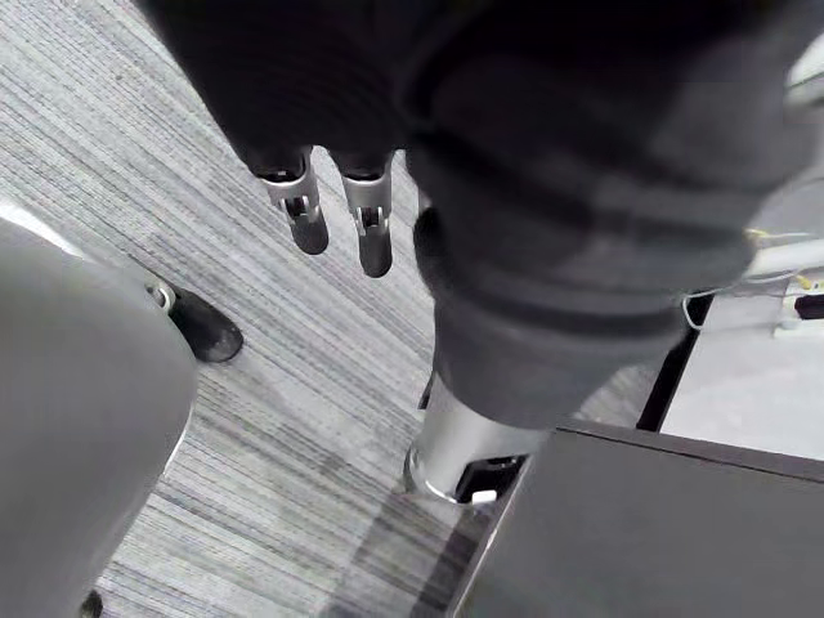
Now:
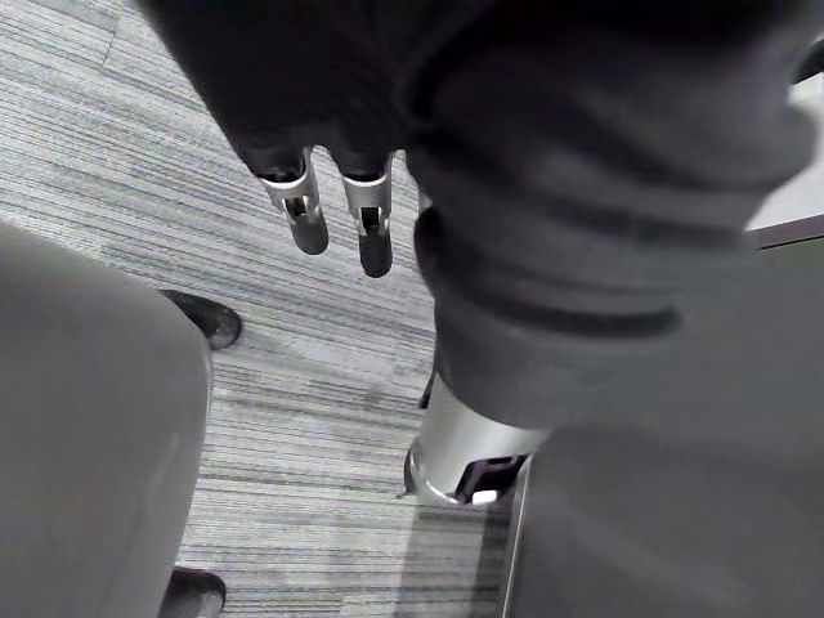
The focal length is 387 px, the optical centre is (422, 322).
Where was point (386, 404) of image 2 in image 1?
[344, 475]
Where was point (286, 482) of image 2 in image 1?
[212, 518]
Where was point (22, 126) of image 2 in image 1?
[133, 109]
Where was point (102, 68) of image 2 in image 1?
hidden
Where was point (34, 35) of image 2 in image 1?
hidden
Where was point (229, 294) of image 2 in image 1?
[244, 314]
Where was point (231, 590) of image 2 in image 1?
[105, 617]
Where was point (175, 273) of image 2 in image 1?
[204, 279]
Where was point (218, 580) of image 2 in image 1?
[98, 600]
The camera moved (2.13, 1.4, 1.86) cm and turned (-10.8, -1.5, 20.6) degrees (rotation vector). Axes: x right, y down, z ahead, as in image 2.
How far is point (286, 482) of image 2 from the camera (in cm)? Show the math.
Match in image 1: (212, 518)
Lens distortion: small
With the camera's turn undone = (212, 518) rotated by (10.8, 1.5, -20.6) degrees = (304, 485)
Disparity in x = 304 - 286 = 18 px
Pixels from centre = 304 - 422 = -118 px
Depth = (focal length · move right - pixels from centre · move ahead) / disparity = (387 · 2.13 - (-118) · 1.86) / 18 = (824.31 - (-219.48)) / 18 = 1043.79 / 18 = 58.0 cm
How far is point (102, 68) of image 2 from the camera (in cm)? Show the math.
Match in image 1: hidden, so can't triangulate
Depth ≈ 51.6 cm
